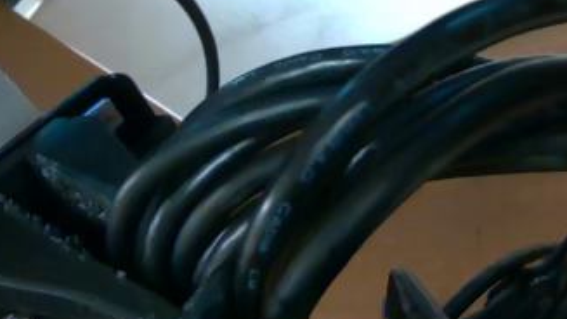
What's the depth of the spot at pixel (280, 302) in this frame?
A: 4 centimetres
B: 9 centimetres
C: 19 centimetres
B
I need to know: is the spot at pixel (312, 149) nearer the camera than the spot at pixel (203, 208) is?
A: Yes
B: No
A
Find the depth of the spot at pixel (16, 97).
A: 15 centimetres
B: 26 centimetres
A
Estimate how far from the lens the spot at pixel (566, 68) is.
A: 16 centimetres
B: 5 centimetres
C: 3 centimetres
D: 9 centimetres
D
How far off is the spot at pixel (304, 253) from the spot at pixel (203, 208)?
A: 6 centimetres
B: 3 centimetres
B
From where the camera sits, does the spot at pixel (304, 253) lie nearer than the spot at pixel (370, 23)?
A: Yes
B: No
A
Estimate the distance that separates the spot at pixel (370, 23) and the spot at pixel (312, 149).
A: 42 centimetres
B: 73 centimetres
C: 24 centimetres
B
